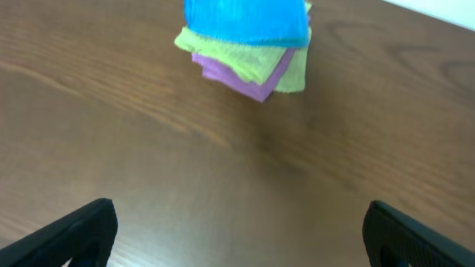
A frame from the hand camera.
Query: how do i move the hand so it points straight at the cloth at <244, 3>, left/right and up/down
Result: Roughly 0.8 centimeters right and 5.1 centimeters up.
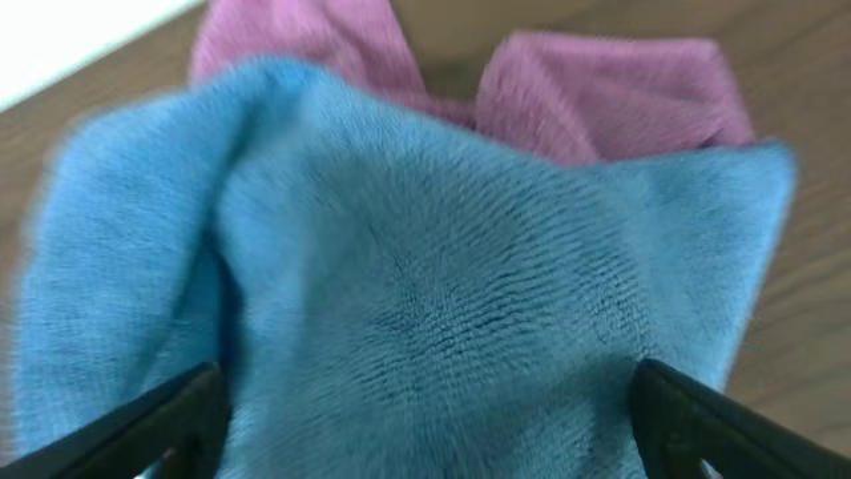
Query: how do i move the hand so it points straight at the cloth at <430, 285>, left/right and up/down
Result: Roughly 0.2 centimeters right and 1.7 centimeters up.
